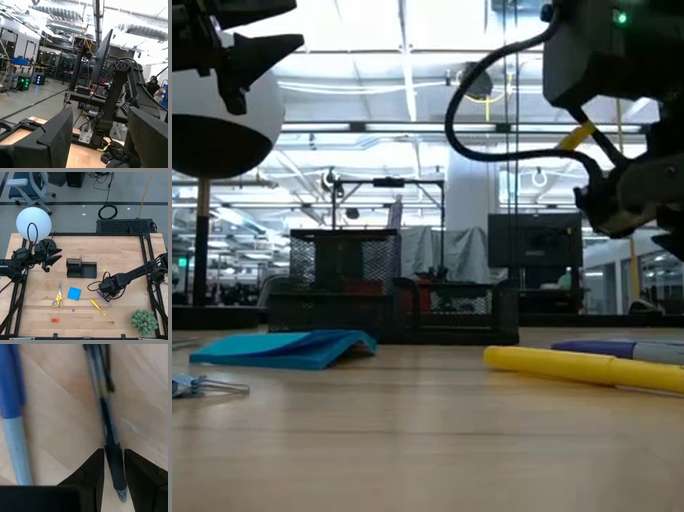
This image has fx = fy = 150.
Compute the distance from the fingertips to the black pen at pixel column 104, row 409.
~3.3 cm
